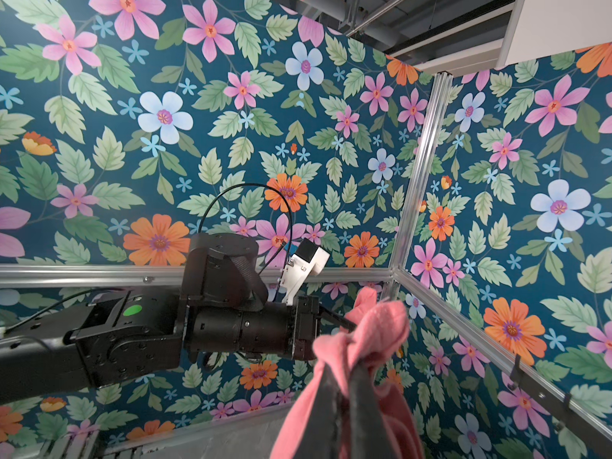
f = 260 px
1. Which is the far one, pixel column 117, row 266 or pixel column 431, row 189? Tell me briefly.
Looks like pixel column 431, row 189.
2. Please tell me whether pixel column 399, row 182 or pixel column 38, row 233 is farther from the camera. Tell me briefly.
Looks like pixel column 399, row 182.
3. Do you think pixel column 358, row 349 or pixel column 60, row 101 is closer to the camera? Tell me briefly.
Pixel column 358, row 349.
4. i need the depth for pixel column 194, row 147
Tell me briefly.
Approximately 55.6 cm.
